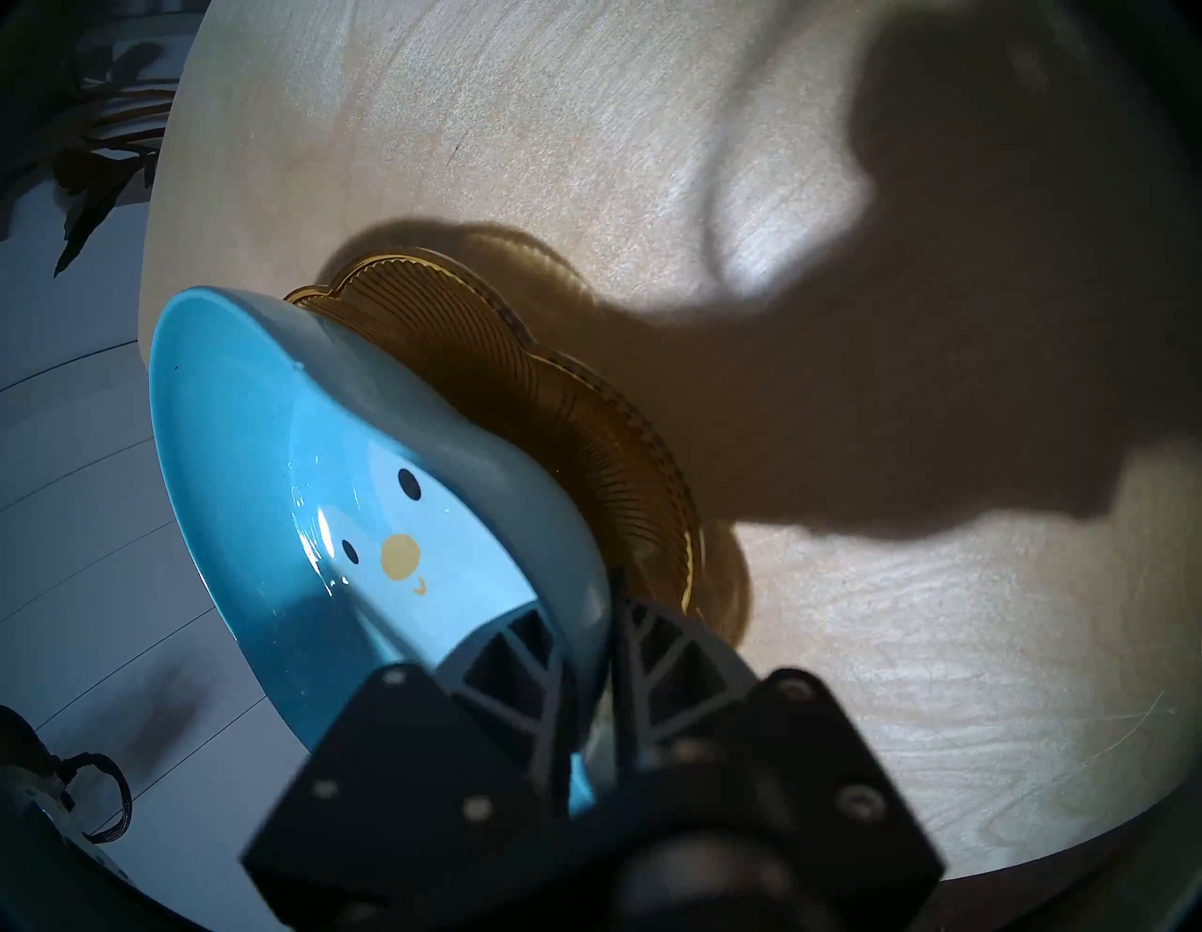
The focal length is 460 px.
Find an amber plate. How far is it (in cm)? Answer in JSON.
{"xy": [415, 302], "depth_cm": 14.7}
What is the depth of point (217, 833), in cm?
118.1
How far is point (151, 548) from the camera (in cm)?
151.5
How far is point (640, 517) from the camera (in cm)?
14.9
